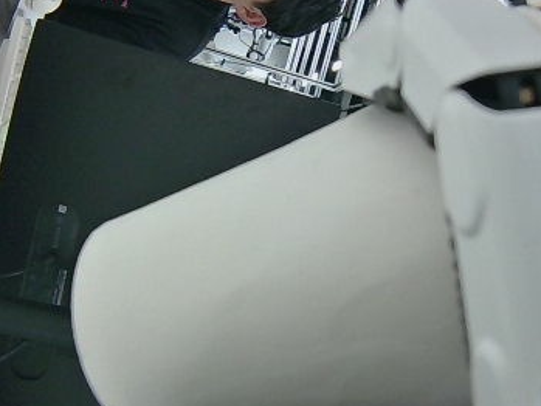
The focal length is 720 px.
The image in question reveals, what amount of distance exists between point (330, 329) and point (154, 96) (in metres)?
0.612

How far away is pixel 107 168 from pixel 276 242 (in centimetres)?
61.3

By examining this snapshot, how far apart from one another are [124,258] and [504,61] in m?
0.092

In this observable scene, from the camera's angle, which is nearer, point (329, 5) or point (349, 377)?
point (349, 377)

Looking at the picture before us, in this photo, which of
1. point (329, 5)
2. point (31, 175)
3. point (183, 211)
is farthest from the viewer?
point (329, 5)

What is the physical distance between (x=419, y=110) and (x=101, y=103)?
0.630 meters

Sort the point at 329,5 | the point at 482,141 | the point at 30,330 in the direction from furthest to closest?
the point at 329,5 > the point at 30,330 > the point at 482,141

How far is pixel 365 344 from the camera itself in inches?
5.78

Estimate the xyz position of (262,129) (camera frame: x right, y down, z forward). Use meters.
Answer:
(-0.008, -0.074, 0.726)

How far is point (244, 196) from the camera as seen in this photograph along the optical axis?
16.4 cm

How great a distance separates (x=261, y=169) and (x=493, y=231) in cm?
8.0

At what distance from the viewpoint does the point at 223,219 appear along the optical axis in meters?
0.161

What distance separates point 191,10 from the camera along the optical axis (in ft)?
4.631

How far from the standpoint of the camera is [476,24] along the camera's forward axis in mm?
139

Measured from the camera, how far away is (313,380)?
0.151 m

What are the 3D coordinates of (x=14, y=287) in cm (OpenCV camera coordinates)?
(-26.7, 8.9, 76.2)

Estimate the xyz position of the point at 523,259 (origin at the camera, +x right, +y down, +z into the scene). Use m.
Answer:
(0.034, 0.008, 0.095)

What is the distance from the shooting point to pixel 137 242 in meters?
0.167

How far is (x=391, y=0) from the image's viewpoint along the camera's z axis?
0.158 meters

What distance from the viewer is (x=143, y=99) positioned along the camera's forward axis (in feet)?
2.400

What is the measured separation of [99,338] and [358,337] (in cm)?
5.9

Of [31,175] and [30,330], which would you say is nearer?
[30,330]

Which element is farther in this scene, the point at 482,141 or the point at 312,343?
the point at 312,343
